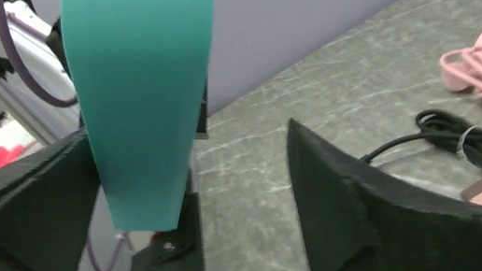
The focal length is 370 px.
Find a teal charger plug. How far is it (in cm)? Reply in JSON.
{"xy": [137, 6], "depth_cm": 7.5}
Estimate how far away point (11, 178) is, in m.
0.088
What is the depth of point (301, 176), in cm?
12.2
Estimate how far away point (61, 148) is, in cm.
11.3
